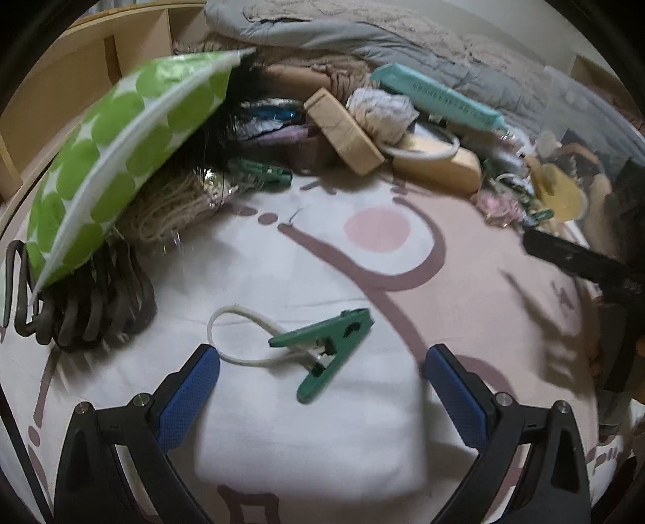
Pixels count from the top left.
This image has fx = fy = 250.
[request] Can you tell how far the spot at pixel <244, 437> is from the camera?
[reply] I'd estimate 8.9 cm.
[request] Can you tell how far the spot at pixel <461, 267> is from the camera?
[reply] I'd estimate 14.9 cm.
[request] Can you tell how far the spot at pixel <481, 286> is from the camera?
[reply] I'd estimate 14.1 cm.
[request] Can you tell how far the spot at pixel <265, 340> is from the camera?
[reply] I'd estimate 11.7 cm.
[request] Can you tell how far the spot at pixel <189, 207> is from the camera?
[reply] I'd estimate 13.0 cm.
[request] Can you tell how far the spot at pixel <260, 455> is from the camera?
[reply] I'd estimate 8.5 cm.
